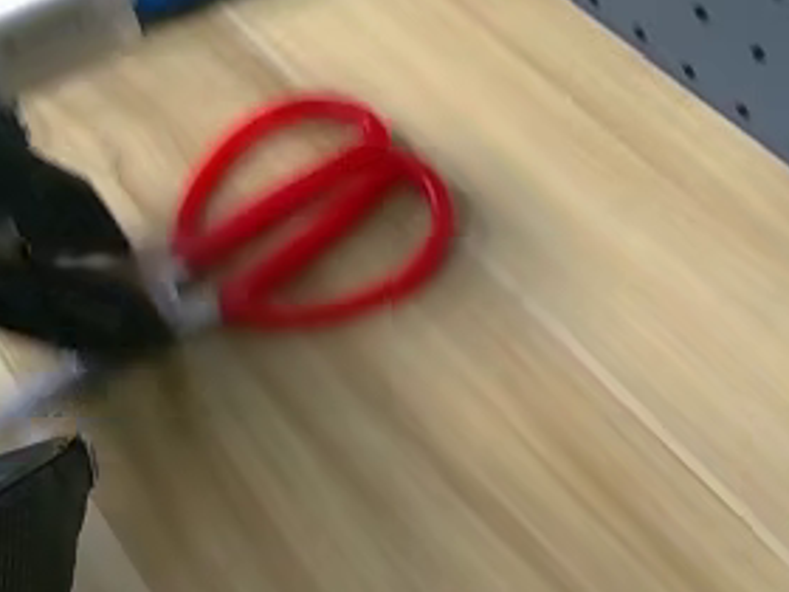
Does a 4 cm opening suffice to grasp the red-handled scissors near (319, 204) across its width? No
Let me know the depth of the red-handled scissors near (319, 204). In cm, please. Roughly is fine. 37
